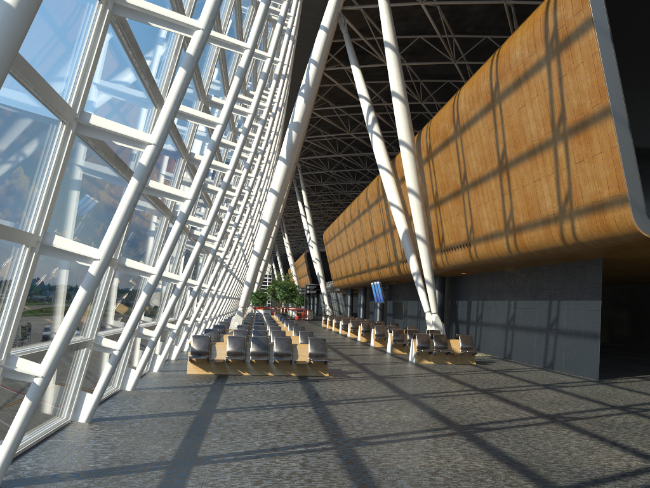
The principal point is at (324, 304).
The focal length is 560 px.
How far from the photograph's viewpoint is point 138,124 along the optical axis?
6.98m

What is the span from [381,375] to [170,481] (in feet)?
29.0

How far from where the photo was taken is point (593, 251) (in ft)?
41.3

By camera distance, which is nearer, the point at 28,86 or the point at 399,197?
the point at 28,86

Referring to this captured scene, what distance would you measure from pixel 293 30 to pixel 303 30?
1061 centimetres

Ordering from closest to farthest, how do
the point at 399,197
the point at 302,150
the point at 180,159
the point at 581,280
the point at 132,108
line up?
the point at 132,108 → the point at 180,159 → the point at 581,280 → the point at 399,197 → the point at 302,150

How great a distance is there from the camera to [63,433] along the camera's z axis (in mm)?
6908

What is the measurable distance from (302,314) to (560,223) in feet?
147

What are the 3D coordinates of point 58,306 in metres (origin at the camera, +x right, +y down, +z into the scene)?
(-2.87, 0.02, 6.03)

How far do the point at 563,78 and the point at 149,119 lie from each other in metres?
8.25

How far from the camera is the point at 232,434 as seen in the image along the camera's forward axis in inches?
280

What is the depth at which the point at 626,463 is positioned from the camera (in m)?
6.31

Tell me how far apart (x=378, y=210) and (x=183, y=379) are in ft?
60.2

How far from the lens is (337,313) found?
62352 millimetres

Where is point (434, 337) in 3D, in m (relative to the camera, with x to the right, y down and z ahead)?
(3.31, 0.97, 16.92)

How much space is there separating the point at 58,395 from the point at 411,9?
1153 inches

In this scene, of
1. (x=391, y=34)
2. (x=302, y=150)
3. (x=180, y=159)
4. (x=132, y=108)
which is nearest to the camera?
(x=132, y=108)

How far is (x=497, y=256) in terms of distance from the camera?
1606 centimetres

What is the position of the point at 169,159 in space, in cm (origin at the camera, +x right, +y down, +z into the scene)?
(-256, -239, 925)

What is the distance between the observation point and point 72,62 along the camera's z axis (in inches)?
184

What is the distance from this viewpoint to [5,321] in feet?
15.9

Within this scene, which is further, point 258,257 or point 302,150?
point 302,150
